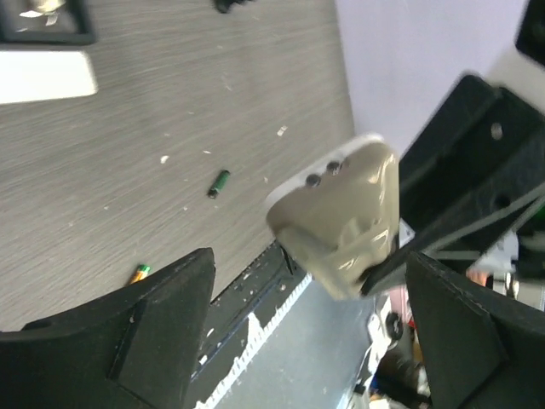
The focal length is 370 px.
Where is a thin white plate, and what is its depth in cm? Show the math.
Pixel: (0, 77)
Edges: (25, 51), (25, 101)
Span in pixels = 101 - 51 = 50 px
Actual span ≈ 3.7 cm
Distance from the camera = focal length · actual span / span in pixels = 370 · 3.7 / 50 = 27.4 cm
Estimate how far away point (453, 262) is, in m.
0.207
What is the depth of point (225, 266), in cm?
49.6
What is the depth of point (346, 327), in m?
0.840
